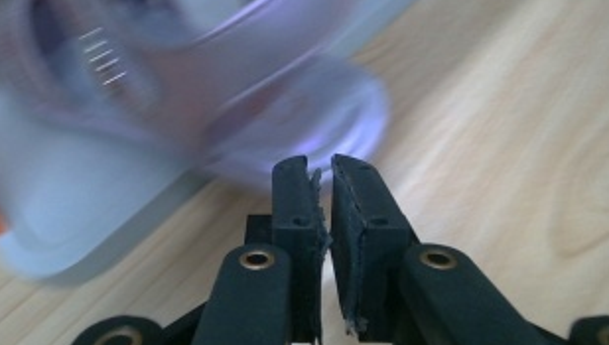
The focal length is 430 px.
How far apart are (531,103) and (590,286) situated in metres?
0.066

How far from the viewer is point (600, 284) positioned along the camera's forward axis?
4.93 inches

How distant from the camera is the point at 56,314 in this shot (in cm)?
13.3

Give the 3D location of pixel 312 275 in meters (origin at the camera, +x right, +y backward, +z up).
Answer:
(0.001, -0.076, -0.018)

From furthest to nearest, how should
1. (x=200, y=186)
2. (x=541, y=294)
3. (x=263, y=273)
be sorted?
(x=200, y=186) → (x=541, y=294) → (x=263, y=273)

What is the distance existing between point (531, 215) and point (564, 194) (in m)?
0.014

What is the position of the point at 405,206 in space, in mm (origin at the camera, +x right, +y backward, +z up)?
(32, -142, -11)

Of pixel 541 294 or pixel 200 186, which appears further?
pixel 200 186

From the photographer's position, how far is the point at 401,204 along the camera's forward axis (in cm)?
14.3

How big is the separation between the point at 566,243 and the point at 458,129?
0.049 metres

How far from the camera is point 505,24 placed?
0.181 m

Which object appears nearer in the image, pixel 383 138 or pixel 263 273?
pixel 263 273

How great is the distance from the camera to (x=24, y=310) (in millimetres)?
134

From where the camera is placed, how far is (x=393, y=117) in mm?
161

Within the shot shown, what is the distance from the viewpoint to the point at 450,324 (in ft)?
0.188

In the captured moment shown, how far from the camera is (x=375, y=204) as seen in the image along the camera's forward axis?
82 millimetres

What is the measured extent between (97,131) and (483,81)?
149mm
